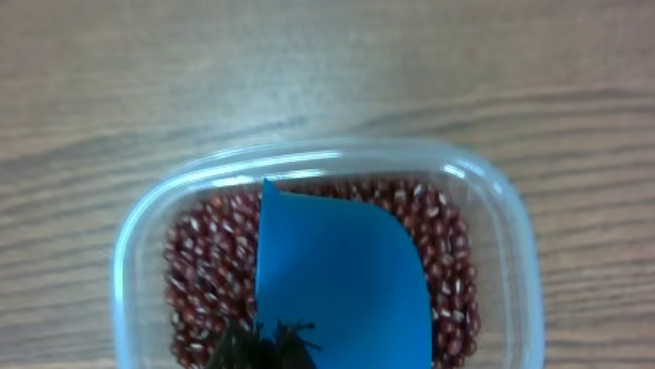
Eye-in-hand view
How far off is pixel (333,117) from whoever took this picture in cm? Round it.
25 cm.
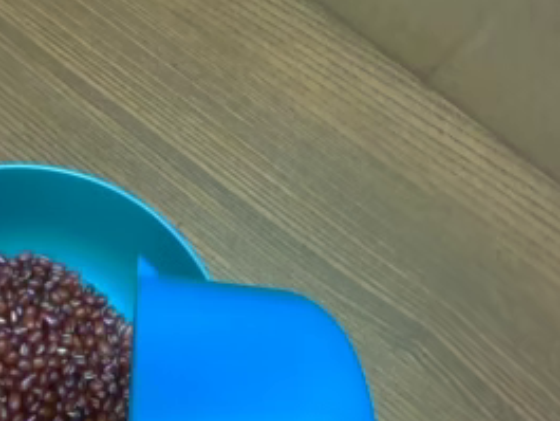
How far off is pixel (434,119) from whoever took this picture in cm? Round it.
49 cm.
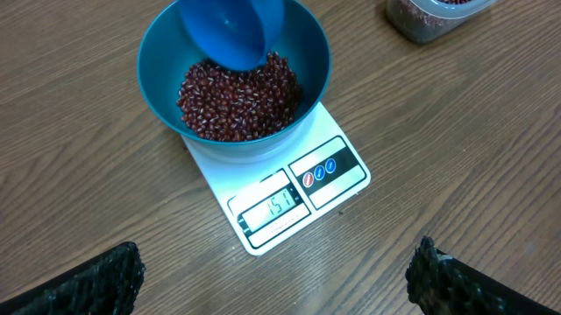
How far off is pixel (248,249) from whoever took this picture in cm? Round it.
28 cm.
